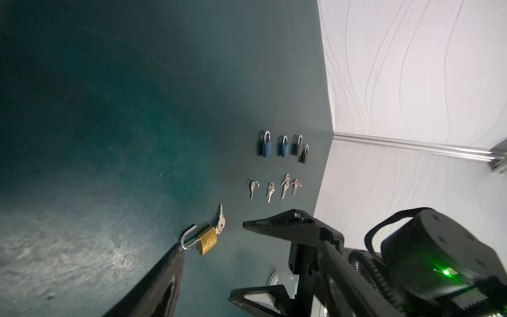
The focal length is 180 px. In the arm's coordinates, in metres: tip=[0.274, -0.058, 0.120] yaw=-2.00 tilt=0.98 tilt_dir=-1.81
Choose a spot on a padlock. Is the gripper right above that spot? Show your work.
Padlock: pixel (206, 240)
Spot straight below the gripper: (139, 190)
Gap right in the picture ~ 0.060 m
Gap up in the picture ~ -0.089 m
Picture right, in the arm's axes = (cos(yaw), sin(yaw)) = (cos(-2.00), sin(-2.00)) = (-0.416, -0.909)
Picture up, in the arm's axes = (-sin(yaw), cos(yaw)) = (0.909, -0.416)
Move = gap right * picture right + gap up * picture up = 0.060 * (-0.416, -0.909) + (-0.089) * (0.909, -0.416) = (-0.106, -0.018) m
Goal = tip + move = (0.274, -0.058) + (-0.106, -0.018) = (0.168, -0.076) m
Distance to move = sqrt((-0.106)**2 + (-0.018)**2) = 0.108 m
Lined up (within 0.02 m)? 0.108 >= 0.02, so no
